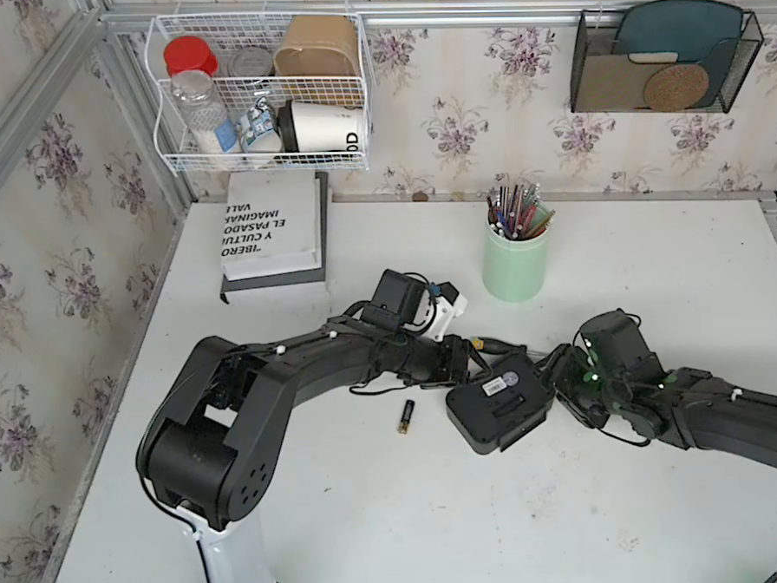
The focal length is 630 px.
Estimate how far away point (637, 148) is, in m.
1.206
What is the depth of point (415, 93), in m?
1.112
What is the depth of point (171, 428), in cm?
51.0
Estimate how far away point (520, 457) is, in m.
0.906
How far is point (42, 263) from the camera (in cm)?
89.0
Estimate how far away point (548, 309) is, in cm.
108.6
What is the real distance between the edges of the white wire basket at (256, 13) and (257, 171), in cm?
23.5
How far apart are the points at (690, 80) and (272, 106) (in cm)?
64.2
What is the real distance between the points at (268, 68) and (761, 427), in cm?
79.9
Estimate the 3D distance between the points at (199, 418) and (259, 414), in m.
0.051
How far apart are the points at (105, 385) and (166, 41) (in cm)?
54.2
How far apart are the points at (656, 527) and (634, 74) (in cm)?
64.8
